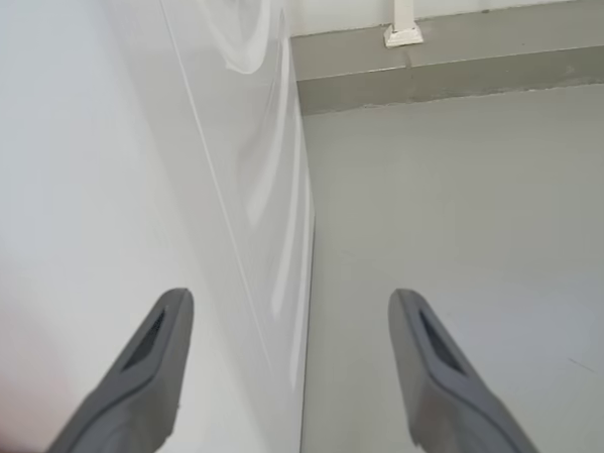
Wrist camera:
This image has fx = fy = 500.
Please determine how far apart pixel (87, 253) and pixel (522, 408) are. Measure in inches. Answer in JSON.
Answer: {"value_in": 16.5}
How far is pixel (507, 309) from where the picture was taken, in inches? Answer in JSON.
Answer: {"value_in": 21.5}
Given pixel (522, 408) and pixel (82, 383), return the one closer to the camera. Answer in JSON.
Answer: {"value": "pixel (82, 383)"}
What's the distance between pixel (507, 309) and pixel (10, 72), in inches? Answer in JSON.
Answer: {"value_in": 20.6}
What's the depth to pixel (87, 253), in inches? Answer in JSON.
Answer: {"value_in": 8.1}
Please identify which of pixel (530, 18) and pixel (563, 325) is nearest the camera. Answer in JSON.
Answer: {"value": "pixel (563, 325)"}
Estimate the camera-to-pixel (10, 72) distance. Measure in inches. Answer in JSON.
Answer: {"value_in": 6.1}
